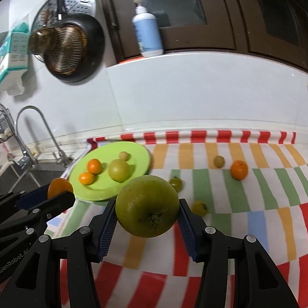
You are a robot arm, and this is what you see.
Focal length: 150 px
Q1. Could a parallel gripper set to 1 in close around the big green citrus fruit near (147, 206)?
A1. No

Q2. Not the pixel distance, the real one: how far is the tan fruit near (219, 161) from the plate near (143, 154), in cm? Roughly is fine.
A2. Best guess: 19 cm.

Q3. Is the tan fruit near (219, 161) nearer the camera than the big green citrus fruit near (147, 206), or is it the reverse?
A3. The big green citrus fruit is closer to the camera.

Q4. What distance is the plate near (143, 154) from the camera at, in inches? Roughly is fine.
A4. Close to 15 in.

